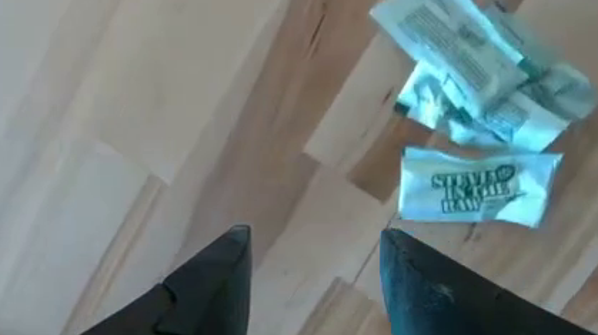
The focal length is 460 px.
> Pixel (153, 292) to pixel (475, 50), how far? Measure in mm. No need to be exact. Digits only.
164
> Is the gap between the camera and pixel (540, 291) smaller than 400 mm? True or false?
true
> From where this photo was taken, how far away is pixel (104, 302)? Measure in mm. No need to be exact. Digits only.
226
> In terms of distance to the camera, which is greater: pixel (153, 292) or pixel (475, 50)?
pixel (475, 50)
> what depth is pixel (149, 27) at
Measure in mm. No need to be exact. Digits only.
212
